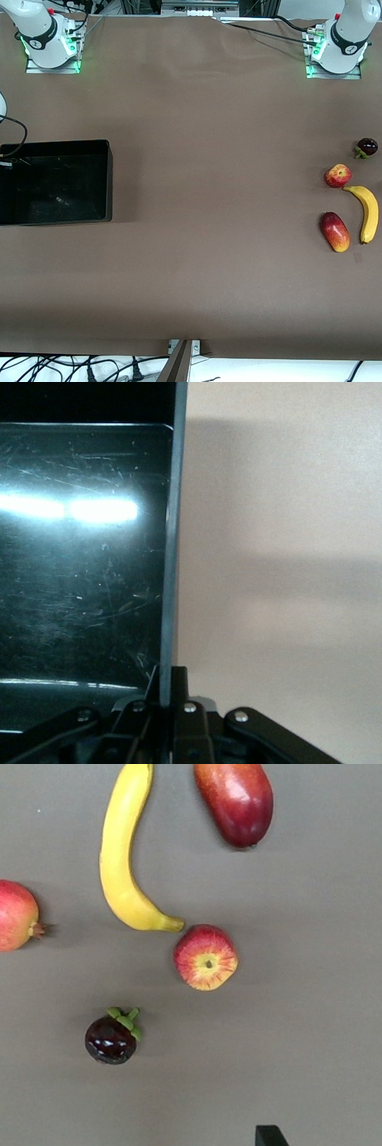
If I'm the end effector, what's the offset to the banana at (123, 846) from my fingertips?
left 0.021 m, up 0.159 m and forward 0.320 m
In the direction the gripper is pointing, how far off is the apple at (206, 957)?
about 0.318 m
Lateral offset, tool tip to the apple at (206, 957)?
right 0.065 m
